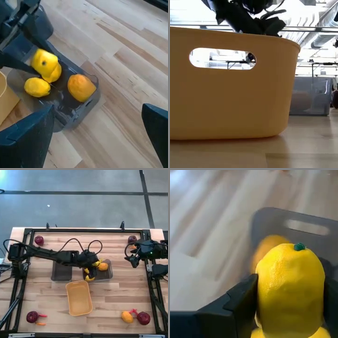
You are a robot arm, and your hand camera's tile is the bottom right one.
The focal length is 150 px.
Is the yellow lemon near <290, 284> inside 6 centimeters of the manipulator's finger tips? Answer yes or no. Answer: yes
